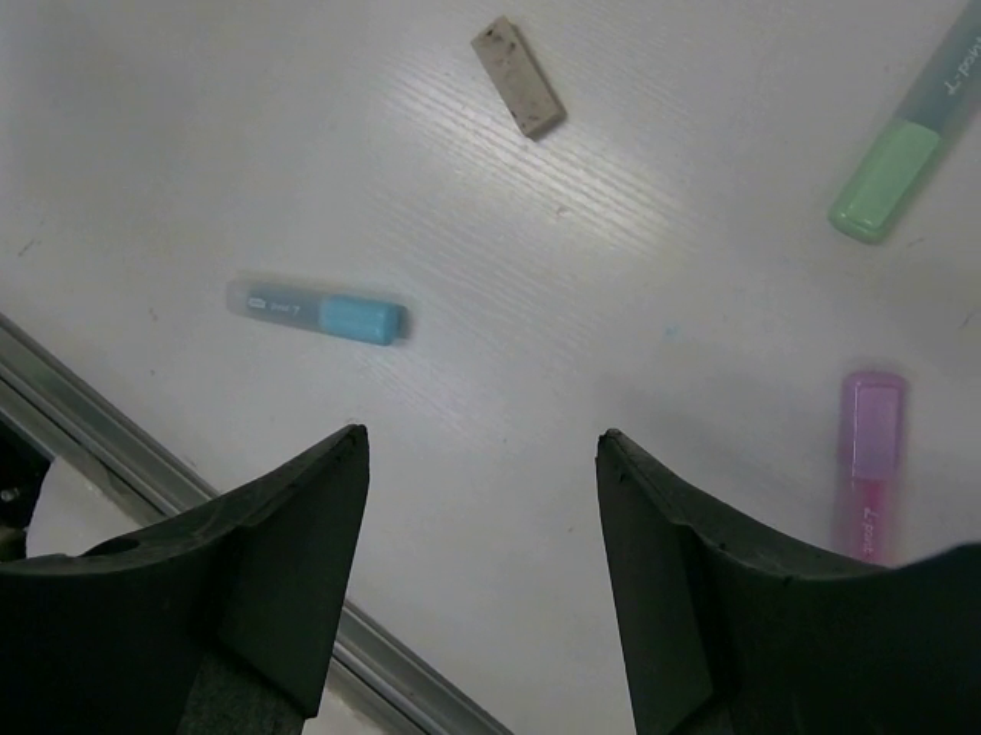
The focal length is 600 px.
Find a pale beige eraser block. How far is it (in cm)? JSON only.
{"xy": [537, 111], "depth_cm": 28.5}
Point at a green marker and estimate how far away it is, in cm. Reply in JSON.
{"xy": [935, 111], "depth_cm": 23.0}
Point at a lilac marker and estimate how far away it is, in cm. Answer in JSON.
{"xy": [874, 397], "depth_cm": 25.2}
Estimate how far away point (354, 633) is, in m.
0.39
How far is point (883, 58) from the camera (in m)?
0.24
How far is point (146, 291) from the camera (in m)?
0.40
